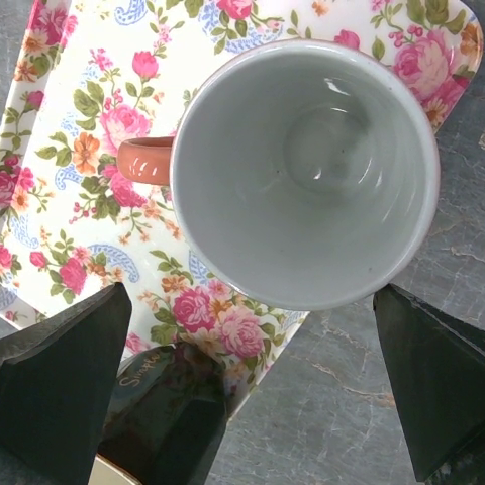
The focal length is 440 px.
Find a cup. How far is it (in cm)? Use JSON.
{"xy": [297, 164], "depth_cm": 22.3}
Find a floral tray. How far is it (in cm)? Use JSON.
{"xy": [77, 231], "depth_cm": 28.4}
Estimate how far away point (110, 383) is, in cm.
13.0
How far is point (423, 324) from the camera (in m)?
0.106
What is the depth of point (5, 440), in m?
0.076
